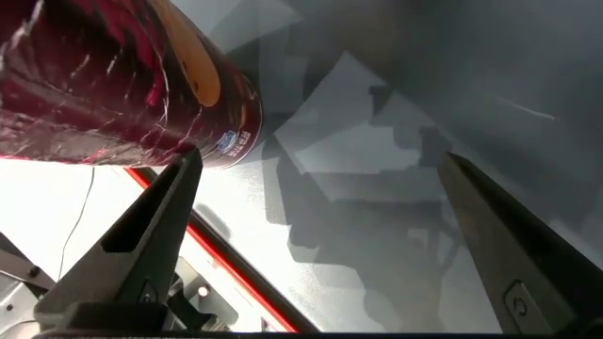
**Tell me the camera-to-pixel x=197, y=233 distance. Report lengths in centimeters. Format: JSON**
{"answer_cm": 20.2}

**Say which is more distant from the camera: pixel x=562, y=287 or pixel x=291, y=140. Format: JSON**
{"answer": "pixel x=291, y=140"}

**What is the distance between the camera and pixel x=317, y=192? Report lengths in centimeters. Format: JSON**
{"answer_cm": 20.2}

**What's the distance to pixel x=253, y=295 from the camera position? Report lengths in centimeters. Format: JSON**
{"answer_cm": 19.7}

